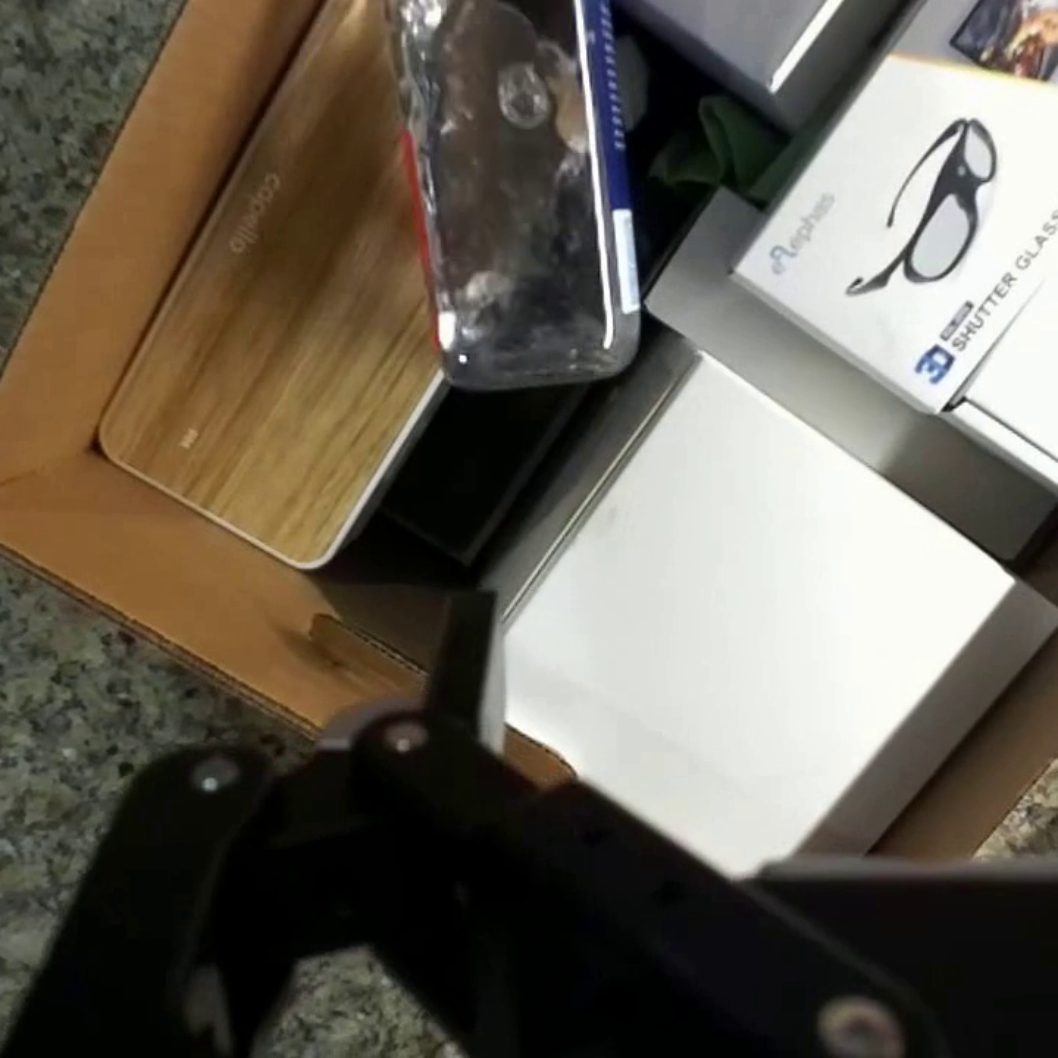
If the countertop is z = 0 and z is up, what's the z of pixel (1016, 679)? 11.1 cm
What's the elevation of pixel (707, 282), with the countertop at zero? 7.0 cm
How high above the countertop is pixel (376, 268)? 6.4 cm
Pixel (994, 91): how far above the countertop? 12.5 cm
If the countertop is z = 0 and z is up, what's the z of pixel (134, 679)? 0.0 cm
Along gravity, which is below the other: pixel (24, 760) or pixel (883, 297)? Pixel (24, 760)
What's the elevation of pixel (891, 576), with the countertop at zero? 11.7 cm
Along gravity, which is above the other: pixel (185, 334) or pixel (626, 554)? Pixel (626, 554)
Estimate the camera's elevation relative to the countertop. 43.9 cm
